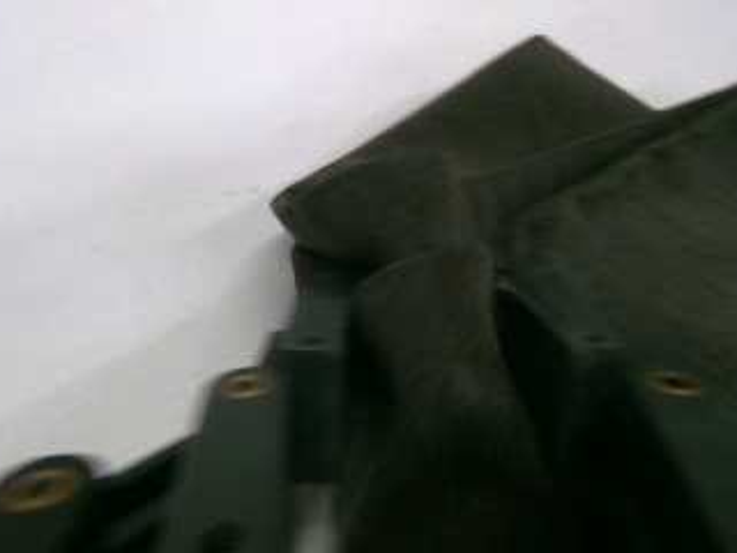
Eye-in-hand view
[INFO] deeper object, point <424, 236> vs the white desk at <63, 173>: The white desk at <63, 173>.
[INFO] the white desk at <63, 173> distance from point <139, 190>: 19 mm.
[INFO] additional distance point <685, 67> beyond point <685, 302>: 102 mm.
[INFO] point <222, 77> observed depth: 158 mm.
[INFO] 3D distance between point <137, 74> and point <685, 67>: 233 mm.
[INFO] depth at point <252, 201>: 133 mm.
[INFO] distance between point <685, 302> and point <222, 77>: 149 mm.
